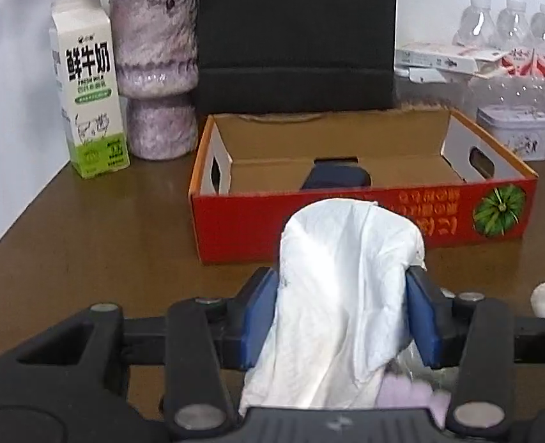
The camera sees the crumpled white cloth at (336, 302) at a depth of 14 cm.
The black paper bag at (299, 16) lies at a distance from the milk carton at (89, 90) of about 29 cm.
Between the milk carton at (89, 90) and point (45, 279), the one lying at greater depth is the milk carton at (89, 90).
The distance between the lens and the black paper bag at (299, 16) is 57 cm.
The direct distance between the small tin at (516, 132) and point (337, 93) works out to 27 cm.
